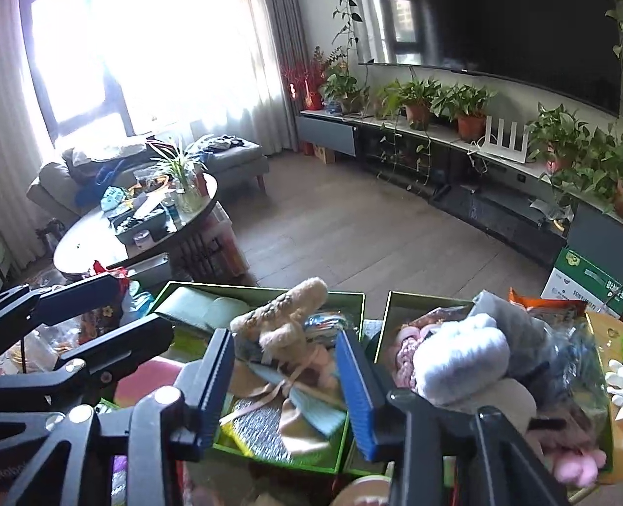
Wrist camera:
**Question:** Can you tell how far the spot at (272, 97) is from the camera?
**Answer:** 2.33 metres

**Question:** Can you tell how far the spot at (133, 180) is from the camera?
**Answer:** 1.31 metres

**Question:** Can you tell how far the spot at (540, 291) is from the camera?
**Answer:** 1.00 metres

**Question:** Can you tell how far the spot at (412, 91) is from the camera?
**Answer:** 1.36 metres

